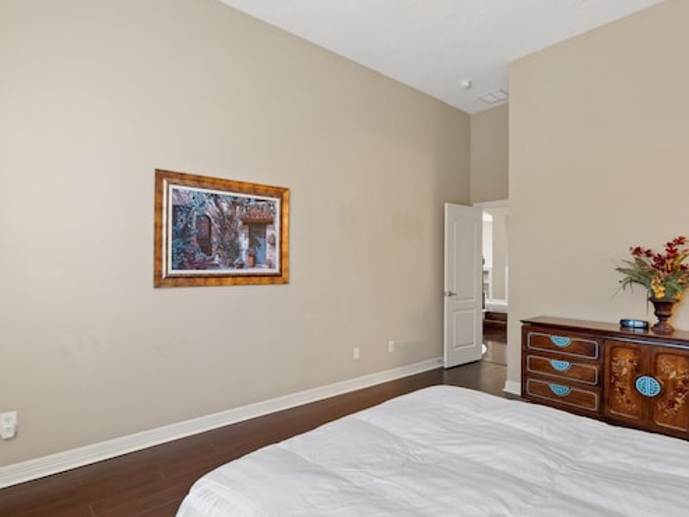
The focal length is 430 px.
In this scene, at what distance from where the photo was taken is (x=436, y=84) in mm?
4938

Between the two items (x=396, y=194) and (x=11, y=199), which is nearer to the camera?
(x=11, y=199)

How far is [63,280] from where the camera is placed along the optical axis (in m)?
2.60

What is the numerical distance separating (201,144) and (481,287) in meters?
4.16

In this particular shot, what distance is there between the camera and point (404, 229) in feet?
16.2

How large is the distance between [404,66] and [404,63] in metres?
0.06

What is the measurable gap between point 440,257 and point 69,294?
4107mm

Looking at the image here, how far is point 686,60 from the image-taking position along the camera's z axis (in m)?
3.45

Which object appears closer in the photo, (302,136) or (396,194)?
(302,136)

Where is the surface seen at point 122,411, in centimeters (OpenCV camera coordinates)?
(-154, 106, 285)

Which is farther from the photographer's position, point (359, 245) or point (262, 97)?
point (359, 245)

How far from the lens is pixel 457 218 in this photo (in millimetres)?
5478

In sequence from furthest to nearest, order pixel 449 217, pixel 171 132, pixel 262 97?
pixel 449 217 → pixel 262 97 → pixel 171 132

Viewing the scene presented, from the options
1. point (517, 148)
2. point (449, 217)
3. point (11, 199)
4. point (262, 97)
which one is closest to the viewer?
point (11, 199)

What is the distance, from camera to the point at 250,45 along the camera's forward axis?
355 cm

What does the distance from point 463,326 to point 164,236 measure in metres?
3.94

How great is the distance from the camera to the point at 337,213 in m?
4.24

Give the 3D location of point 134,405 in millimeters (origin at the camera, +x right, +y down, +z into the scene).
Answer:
(-1483, 1039, 2906)

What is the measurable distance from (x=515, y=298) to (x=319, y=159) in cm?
238

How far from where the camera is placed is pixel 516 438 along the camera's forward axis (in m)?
1.65

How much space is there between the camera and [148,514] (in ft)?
7.15

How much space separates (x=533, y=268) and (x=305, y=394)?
2.51 meters

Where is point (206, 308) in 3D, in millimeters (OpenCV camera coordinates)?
(-1093, 389, 3276)
